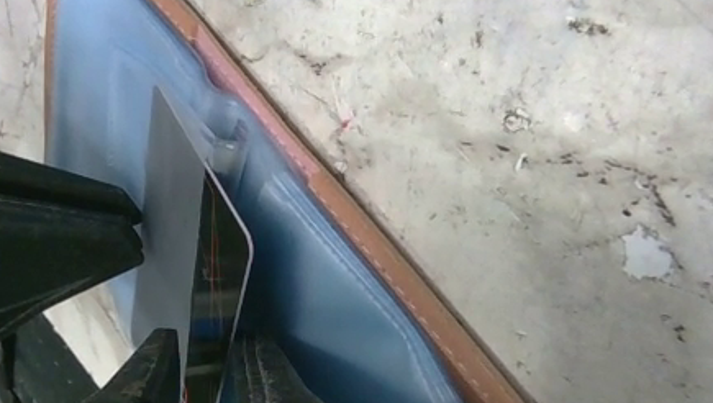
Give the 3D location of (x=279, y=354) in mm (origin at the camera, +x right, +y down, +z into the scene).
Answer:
(-14, 27, 123)

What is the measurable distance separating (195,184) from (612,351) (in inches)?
3.25

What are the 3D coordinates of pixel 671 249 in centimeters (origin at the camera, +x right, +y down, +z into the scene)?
(3.5, 0.6, 8.6)

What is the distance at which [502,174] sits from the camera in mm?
100

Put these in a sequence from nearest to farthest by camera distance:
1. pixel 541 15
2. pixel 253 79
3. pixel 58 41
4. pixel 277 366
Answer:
1. pixel 541 15
2. pixel 277 366
3. pixel 253 79
4. pixel 58 41

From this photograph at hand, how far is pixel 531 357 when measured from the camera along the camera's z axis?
103 millimetres

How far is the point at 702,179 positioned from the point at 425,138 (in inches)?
1.51

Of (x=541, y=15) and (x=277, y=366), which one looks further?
(x=277, y=366)

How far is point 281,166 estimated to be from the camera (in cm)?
12.8

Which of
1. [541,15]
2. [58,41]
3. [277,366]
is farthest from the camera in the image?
[58,41]

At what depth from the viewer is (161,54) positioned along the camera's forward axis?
0.149 m

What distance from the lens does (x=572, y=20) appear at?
0.088 metres

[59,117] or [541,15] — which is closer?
[541,15]

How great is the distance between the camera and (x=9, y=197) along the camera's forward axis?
0.511ft

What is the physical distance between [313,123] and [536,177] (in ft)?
0.146

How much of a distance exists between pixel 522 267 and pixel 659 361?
0.020 meters

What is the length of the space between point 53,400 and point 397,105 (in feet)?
0.914

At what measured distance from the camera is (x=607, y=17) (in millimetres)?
85

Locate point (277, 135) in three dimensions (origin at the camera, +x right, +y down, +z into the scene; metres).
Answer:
(-0.015, -0.012, 0.128)

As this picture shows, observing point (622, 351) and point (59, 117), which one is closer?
point (622, 351)

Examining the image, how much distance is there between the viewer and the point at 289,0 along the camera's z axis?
12.4 cm

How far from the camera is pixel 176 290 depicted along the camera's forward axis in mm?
158

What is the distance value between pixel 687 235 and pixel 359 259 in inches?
1.94
